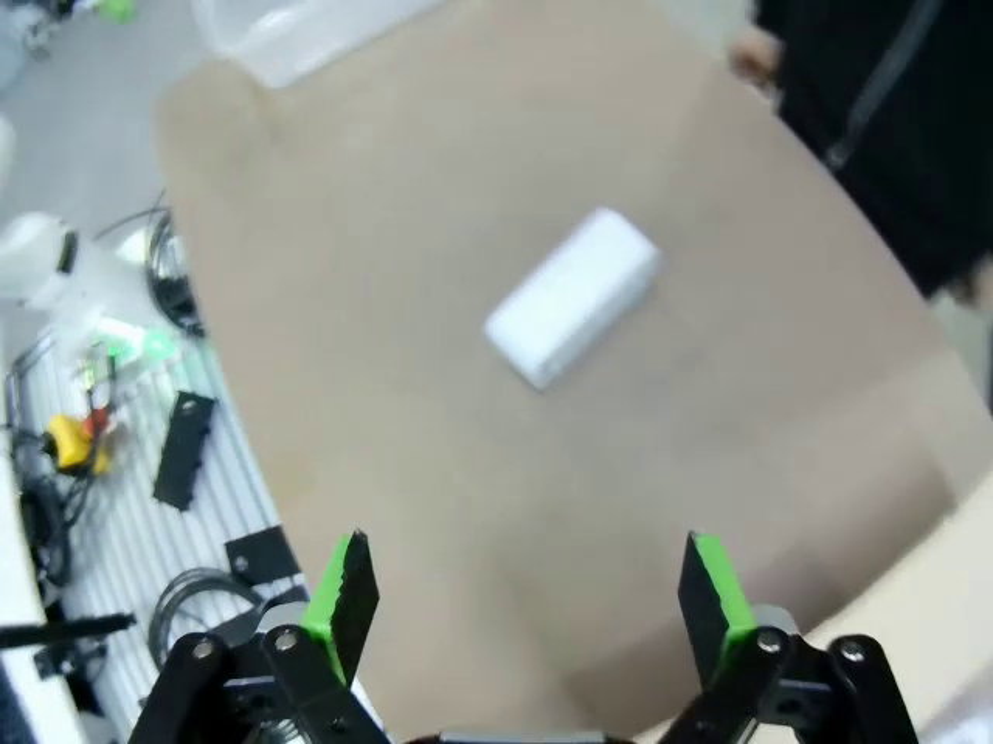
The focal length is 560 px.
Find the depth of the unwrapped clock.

Around 15.1 inches.

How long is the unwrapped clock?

Around 5.2 inches long.

